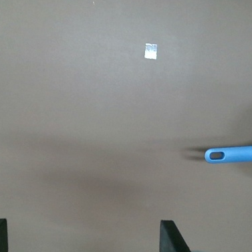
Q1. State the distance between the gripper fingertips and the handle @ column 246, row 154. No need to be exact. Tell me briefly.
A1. Right now, the handle @ column 246, row 154 is 43 cm from the gripper tips.

